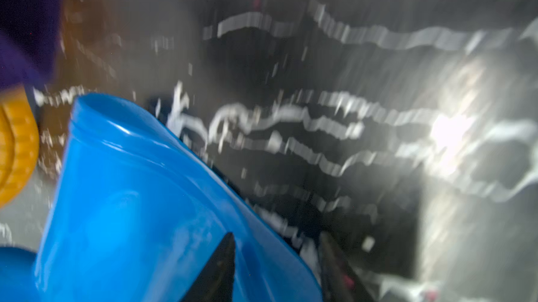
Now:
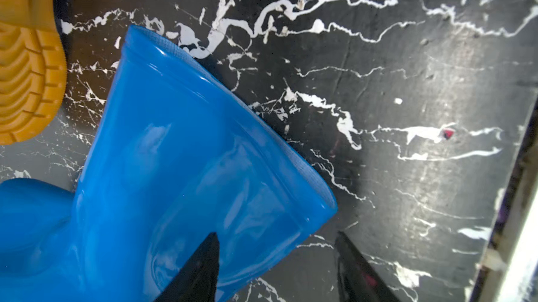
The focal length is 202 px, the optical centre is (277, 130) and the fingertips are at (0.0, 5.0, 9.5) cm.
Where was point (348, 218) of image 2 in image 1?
out of view
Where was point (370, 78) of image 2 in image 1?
[334, 210]
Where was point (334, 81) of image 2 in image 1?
[295, 204]
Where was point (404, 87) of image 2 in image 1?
[375, 228]
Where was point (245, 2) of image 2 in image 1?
[199, 101]
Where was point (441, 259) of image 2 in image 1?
out of view
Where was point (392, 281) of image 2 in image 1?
out of view
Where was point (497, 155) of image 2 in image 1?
out of view
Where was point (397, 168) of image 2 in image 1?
out of view
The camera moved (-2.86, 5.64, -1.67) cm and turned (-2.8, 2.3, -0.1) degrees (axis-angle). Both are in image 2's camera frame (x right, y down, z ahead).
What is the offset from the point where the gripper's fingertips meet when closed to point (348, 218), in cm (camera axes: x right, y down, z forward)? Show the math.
In image 1: out of view, so can't triangulate
Estimated depth ≈ 13.0 cm
Right of the camera ≈ 4.6 cm
Down from the camera ≈ 5.3 cm
Offset = (right, down, depth) − fingertips = (4.6, 5.3, 13.0) − (0.0, 5.0, 9.5) = (4.6, 0.3, 3.5) cm
If I closed now, would that point be between the fingertips? no
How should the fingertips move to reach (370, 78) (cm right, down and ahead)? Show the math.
In image 1: (334, 210)
Lens distortion: small
Without the rotation = (334, 210) rotated by (2.8, -2.3, 0.1) degrees = (324, 198)
Parallax in y = 198 − 78 = 120 px
Pixels from centre = 198 − 130 = 68 px
Depth = (focal length × move down − pixels from centre × move ahead) ÷ parallax = (202 × 5.64 − 68 × (-1.67)) ÷ 120 = (1139.28 − (-113.56)) ÷ 120 = 1252.84 ÷ 120 = 10.4 cm
Right of the camera ≈ 4.8 cm
Down from the camera ≈ -2.5 cm
Offset = (right, down, depth) − fingertips = (4.8, -2.5, 10.4) − (0.0, 5.0, 9.5) = (4.8, -7.5, 0.9) cm
If I closed now, would that point be between the fingertips? no
